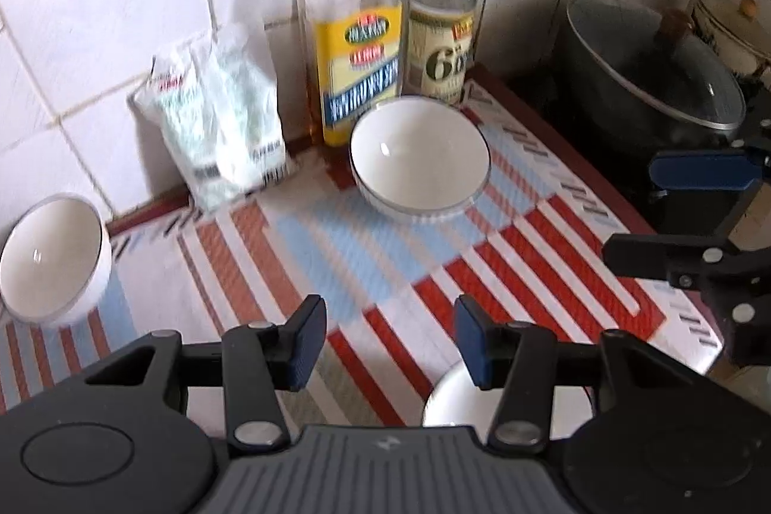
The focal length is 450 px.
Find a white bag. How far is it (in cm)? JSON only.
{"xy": [217, 119], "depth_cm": 34.4}
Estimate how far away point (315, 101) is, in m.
0.382
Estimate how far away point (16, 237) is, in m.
0.295
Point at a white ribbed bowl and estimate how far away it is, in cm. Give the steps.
Location: (419, 159)
Endpoints: (350, 160), (491, 157)
Span in the image = sqrt((491 - 350)^2 + (160 - 157)^2) = 141 px
Actual span ≈ 12.0 cm
Distance = focal length * actual span / span in the image = 450 * 12.0 / 141 = 38.3 cm
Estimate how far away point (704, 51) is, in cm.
43.1
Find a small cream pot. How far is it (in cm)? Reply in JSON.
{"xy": [738, 33], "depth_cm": 55.9}
